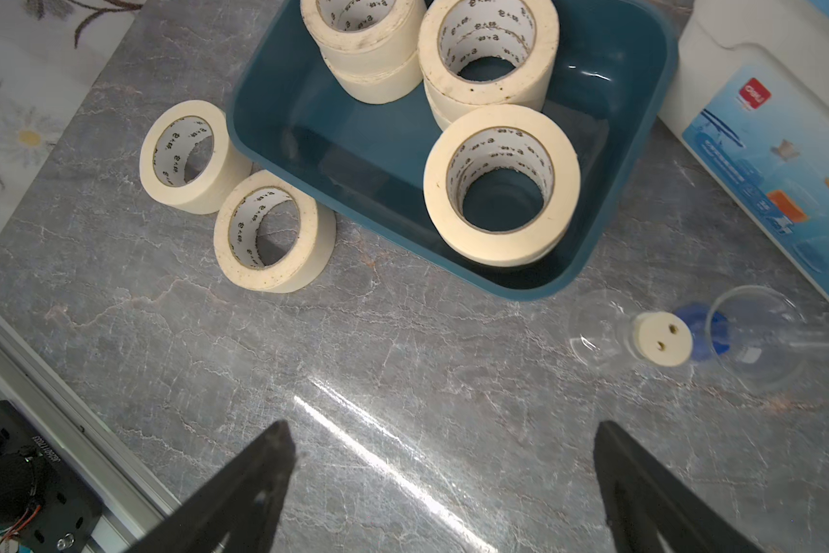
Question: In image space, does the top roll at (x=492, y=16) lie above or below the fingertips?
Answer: The top roll at (x=492, y=16) appears above the fingertips in the picture.

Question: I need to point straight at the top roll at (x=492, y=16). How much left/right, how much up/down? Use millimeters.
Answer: 43 mm right and 135 mm up to line up with the top roll at (x=492, y=16).

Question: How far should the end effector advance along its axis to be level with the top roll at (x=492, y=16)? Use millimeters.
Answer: Roughly 286 mm ahead of the tips.

